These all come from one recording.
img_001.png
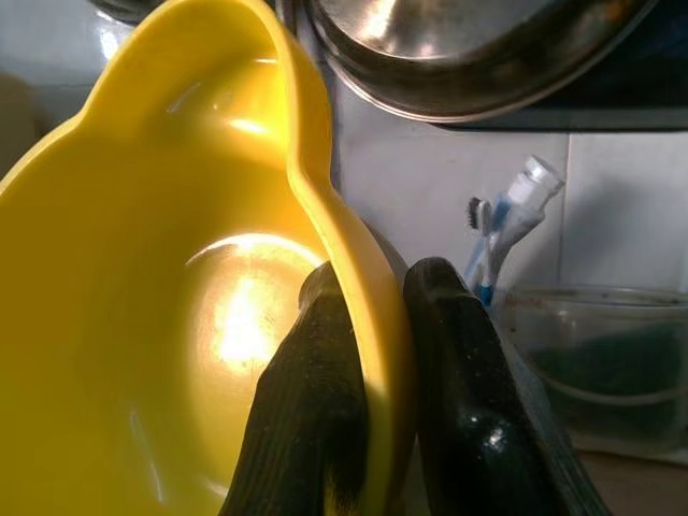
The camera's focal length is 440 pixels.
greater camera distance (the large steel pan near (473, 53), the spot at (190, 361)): the large steel pan near (473, 53)
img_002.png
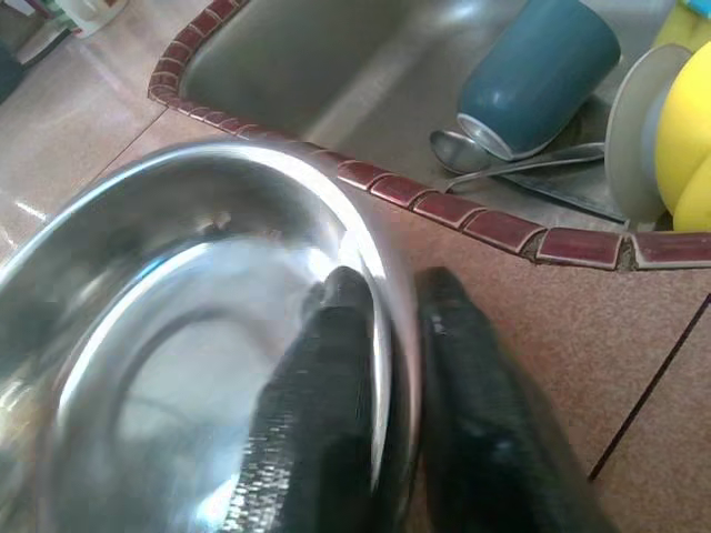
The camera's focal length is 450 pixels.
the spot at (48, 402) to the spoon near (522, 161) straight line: 31.5 cm
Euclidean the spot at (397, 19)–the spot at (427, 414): 46.6 cm
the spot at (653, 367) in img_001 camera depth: 25.7 cm
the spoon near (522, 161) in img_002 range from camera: 33.0 cm
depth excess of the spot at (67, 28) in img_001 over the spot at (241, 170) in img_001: 30.7 cm
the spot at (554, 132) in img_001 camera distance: 34.9 cm
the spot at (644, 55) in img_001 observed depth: 28.2 cm
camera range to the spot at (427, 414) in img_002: 7.0 cm
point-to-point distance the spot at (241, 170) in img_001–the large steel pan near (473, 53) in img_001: 21.5 cm
